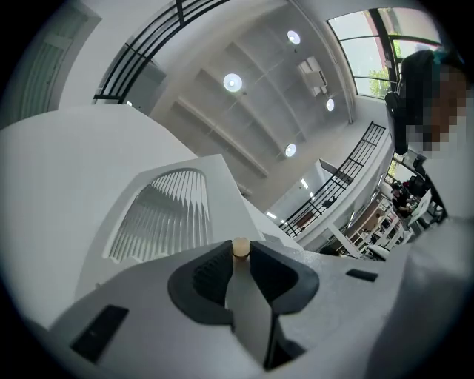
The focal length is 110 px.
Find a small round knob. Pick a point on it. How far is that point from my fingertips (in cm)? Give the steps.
Where the fingertips would meet: pixel (246, 238), depth ≈ 11.0 cm
Small round knob: pixel (241, 249), depth ≈ 9.0 cm
Ahead = object depth - fingertip depth = 9.0 - 11.0 = -2.0 cm
Right of the fingertips ≈ -0.6 cm
Down from the fingertips ≈ 0.1 cm
Straight-line distance = √(ahead² + right² + down²) = √((-2.0)² + (-0.6)² + 0.1²) = 2.1 cm
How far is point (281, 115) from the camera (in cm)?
410.9
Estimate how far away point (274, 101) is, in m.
3.720
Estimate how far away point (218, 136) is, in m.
4.199
